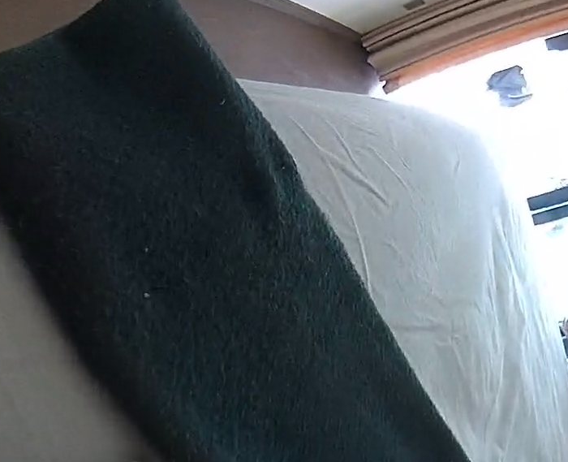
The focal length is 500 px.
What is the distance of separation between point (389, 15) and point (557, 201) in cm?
123.9

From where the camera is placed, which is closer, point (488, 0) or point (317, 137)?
point (317, 137)

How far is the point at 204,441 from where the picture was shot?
0.148 meters

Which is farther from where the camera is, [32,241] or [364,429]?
[364,429]

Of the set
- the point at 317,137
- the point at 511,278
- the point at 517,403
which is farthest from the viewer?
the point at 511,278

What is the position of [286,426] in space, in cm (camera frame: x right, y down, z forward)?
(-0.1, 7.4, 18.2)

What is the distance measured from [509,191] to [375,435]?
100.1cm

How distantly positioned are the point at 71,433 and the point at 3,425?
0.066 feet

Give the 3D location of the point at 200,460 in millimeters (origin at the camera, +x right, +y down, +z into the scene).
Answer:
(-28, 70, 144)

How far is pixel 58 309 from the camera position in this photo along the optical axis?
12.9 centimetres

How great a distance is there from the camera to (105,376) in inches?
5.21

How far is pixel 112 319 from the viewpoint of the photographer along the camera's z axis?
136mm

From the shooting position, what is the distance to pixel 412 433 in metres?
0.254

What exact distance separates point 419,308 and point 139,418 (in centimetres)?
26.2

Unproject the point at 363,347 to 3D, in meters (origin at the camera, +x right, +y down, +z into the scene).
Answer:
(0.038, 0.057, 0.239)

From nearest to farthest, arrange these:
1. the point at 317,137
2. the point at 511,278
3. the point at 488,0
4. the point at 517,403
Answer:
1. the point at 317,137
2. the point at 517,403
3. the point at 511,278
4. the point at 488,0

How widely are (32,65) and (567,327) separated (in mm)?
2342

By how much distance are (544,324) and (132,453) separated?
1.096 m

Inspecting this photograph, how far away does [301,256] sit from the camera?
0.717ft

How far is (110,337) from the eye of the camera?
134 millimetres

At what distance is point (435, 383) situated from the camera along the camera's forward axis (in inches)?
13.54

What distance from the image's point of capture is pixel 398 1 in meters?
2.017

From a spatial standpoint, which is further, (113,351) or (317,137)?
(317,137)
